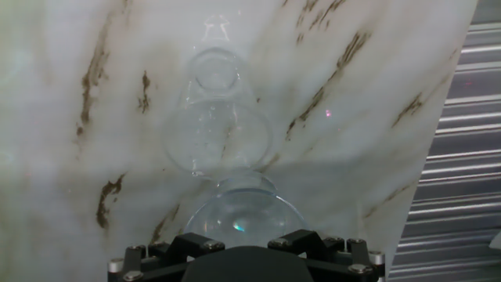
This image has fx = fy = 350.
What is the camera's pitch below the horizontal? 48°
